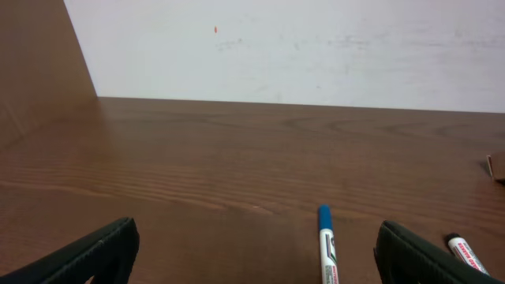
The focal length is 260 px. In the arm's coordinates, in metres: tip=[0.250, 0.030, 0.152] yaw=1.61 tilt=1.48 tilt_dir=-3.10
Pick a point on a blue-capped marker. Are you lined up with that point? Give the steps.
Blue-capped marker: pixel (328, 255)
Spot straight below the gripper: below the picture
Gap right in the picture ~ 0.070 m
Gap up in the picture ~ 0.092 m
Picture right, in the arm's axes = (cos(yaw), sin(yaw)) = (cos(1.61), sin(1.61)) = (-0.039, 0.999)
Picture up, in the arm's axes = (-sin(yaw), cos(yaw)) = (-0.999, -0.039)
Move = gap right * picture right + gap up * picture up = 0.070 * (-0.039, 0.999) + 0.092 * (-0.999, -0.039) = (-0.095, 0.066) m
Target = tip + move = (0.250, 0.030) + (-0.095, 0.066) = (0.155, 0.096) m
Length of the move = sqrt((-0.095)**2 + 0.066**2) = 0.116 m
Lined up (within 0.02 m)? 0.116 >= 0.02, so no
